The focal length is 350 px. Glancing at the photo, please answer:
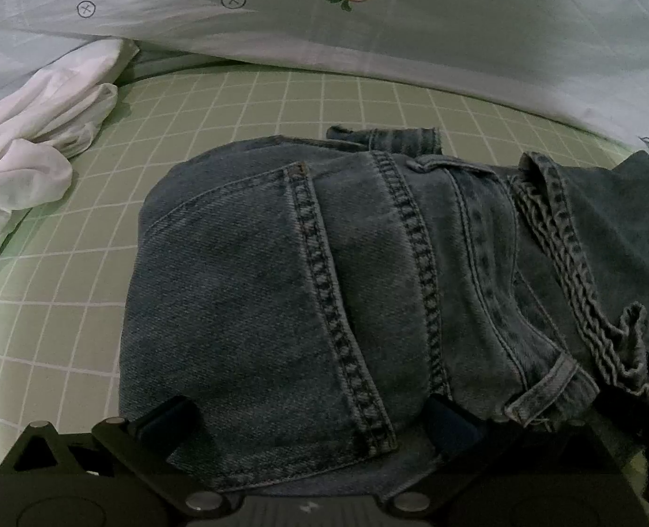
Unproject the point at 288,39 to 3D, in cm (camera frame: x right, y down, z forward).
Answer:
(-3.6, -25.4, 33.4)

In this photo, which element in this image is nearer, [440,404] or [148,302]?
[440,404]

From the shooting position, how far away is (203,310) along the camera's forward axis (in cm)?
13.1

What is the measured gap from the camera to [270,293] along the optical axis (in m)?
0.131

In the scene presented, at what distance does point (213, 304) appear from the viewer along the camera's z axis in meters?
0.131

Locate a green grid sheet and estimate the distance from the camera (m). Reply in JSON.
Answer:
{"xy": [50, 331], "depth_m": 0.182}

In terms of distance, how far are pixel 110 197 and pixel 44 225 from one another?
0.075 m

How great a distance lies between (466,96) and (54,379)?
453 mm

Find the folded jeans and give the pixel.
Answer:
[289,284]

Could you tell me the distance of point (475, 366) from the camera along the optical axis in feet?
0.428

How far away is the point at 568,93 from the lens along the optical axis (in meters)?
0.322

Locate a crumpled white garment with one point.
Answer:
[3, 185]

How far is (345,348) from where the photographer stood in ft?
0.412

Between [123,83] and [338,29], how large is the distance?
0.996 feet

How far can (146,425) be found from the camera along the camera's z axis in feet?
0.290

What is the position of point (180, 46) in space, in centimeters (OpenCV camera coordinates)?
(-16.6, -26.6, 33.6)

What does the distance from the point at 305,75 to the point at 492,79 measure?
0.211m

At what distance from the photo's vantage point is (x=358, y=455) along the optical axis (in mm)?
119

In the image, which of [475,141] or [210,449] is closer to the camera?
[210,449]

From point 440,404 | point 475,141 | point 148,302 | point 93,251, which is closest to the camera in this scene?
point 440,404
